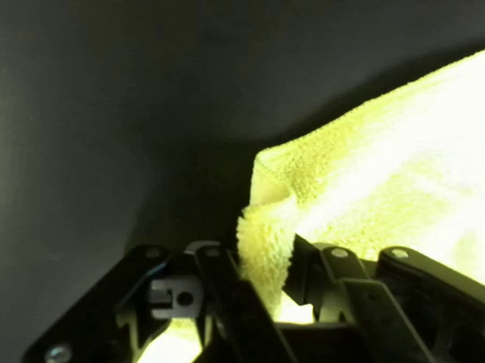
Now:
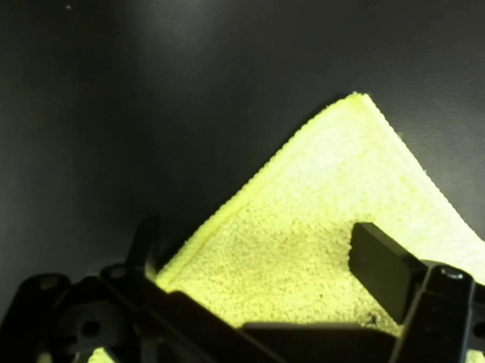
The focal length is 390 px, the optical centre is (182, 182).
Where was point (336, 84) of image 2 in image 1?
out of view
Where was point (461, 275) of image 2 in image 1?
on the gripper
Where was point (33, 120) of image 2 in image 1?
[382, 29]
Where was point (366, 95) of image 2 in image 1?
out of view
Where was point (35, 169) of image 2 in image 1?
[374, 72]
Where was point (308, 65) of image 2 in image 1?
out of view
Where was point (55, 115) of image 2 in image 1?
[400, 26]
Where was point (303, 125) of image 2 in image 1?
out of view
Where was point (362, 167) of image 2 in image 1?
out of view
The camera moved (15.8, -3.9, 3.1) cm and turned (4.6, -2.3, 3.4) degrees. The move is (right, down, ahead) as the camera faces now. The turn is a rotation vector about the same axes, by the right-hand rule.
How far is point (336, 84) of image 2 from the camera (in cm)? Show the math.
Match in image 1: out of view, so can't triangulate
Depth by eye ≈ 15.6 cm
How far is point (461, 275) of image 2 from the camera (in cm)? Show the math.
Match in image 1: it moves with the camera, so can't triangulate
Depth by eye ≈ 11.5 cm
